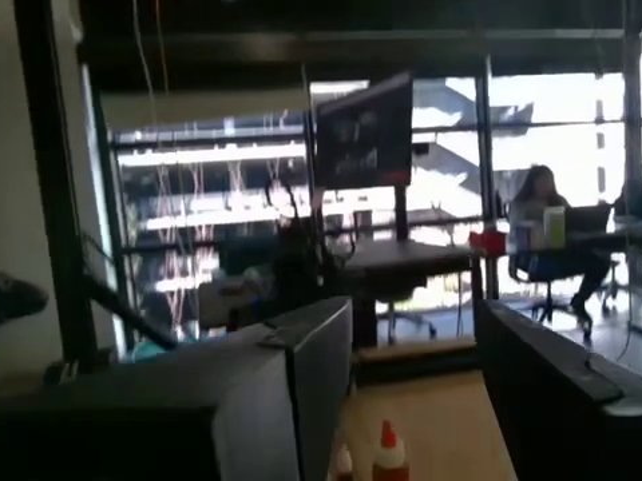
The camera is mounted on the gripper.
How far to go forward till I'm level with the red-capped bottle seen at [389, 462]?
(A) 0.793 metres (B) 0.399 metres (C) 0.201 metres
C
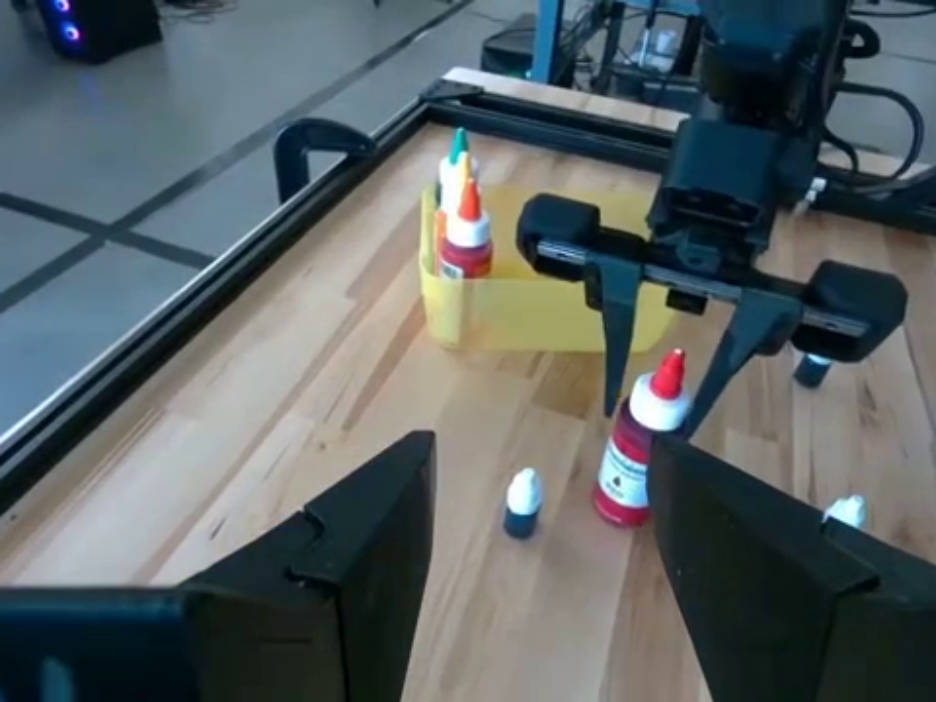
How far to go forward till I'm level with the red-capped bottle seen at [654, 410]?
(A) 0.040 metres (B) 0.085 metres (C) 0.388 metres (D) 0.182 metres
D
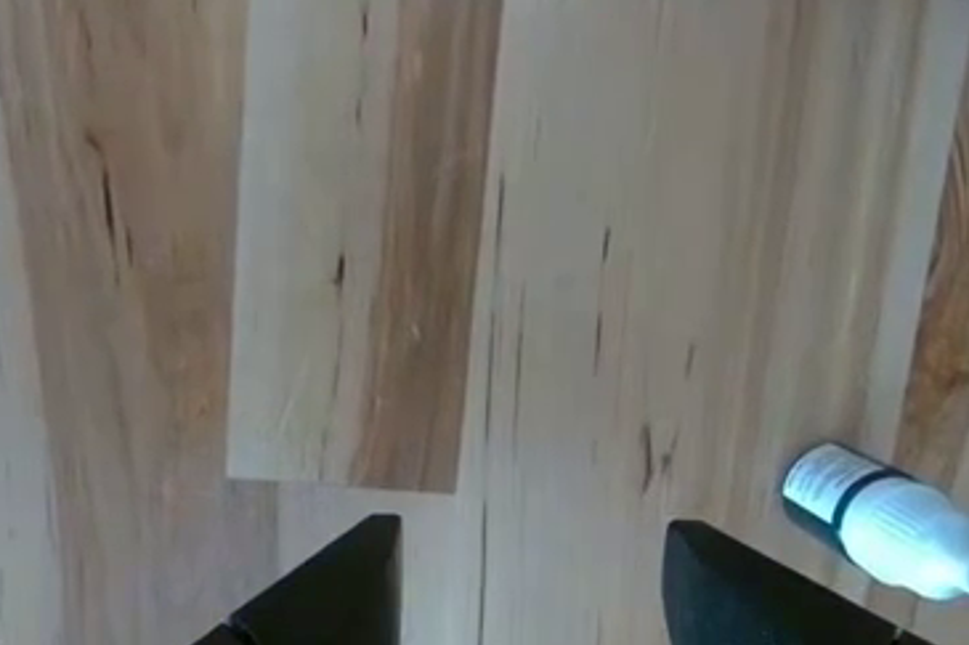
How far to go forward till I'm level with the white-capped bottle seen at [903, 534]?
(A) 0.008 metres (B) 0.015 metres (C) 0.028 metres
C
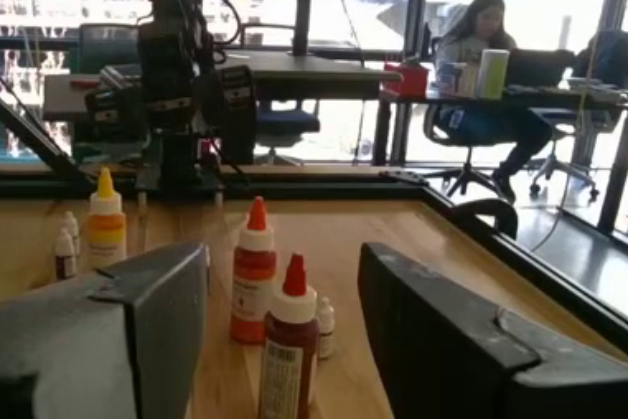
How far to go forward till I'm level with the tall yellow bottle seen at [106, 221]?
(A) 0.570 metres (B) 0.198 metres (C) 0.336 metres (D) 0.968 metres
C
